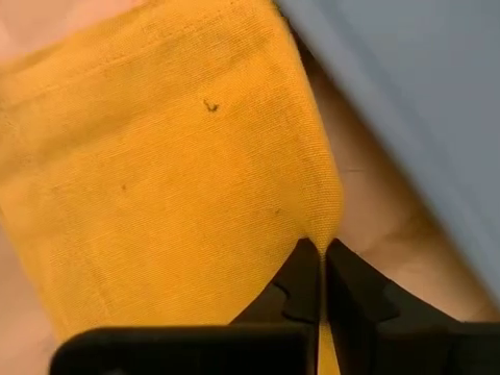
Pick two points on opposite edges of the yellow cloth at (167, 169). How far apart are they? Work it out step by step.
Physical span ≈ 12.7 cm
Opposite edges: (3, 224), (317, 119)
Apparent span = √((317 − 3)² + (224 − 119)²) = 331 px
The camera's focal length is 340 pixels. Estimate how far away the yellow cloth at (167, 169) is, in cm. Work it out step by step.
Depth = focal length × physical span / apparent span = 340 × 12.7 / 331 = 13.0 cm
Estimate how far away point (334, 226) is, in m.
0.124
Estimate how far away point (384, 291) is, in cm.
7.0
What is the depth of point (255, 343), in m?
0.036
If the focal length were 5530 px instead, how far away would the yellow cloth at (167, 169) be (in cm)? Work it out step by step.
Depth = focal length × physical span / apparent span = 5530 × 12.7 / 331 = 212.2 cm
